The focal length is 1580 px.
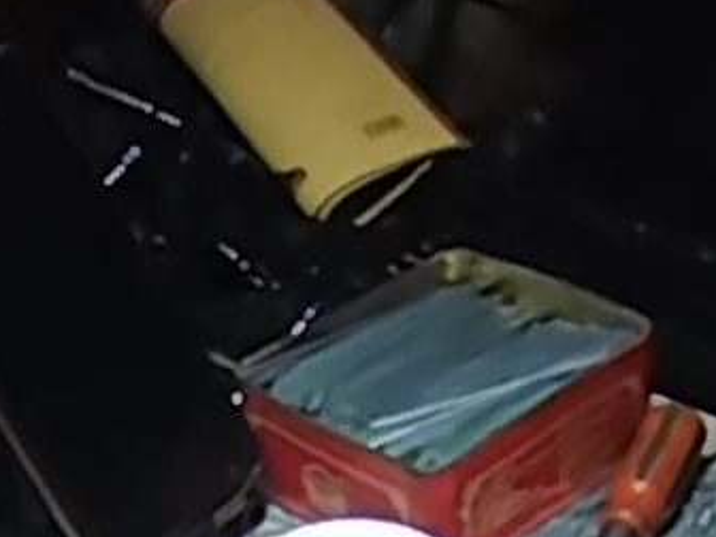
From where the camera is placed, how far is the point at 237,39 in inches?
30.77

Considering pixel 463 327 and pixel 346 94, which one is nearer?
pixel 463 327

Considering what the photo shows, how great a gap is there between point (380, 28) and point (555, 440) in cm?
35.7

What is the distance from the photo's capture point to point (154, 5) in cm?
83.7

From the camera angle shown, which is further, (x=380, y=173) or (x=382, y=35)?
(x=382, y=35)

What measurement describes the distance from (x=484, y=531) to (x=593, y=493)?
5.4cm

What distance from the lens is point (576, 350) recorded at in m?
0.569

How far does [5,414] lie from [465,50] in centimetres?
41.5

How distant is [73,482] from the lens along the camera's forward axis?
1.615 feet

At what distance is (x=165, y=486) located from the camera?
0.519m

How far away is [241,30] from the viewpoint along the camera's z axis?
0.785 m

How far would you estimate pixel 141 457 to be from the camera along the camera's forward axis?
0.514 meters

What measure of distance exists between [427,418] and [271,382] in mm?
59

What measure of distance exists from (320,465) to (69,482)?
8.6cm

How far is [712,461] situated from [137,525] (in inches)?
8.22

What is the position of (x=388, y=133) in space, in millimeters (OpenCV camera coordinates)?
(14, -62, 728)

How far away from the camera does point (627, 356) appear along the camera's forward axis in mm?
555

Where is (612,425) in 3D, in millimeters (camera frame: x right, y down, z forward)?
(88, 55, 553)

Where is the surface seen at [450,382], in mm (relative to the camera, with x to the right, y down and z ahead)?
(32, 40, 552)

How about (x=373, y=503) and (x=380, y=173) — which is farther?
(x=380, y=173)

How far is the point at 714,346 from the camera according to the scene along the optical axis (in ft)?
1.984

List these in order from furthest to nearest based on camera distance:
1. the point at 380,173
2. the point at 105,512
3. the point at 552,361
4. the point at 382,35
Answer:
the point at 382,35
the point at 380,173
the point at 552,361
the point at 105,512

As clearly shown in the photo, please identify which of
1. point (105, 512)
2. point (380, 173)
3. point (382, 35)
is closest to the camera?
point (105, 512)
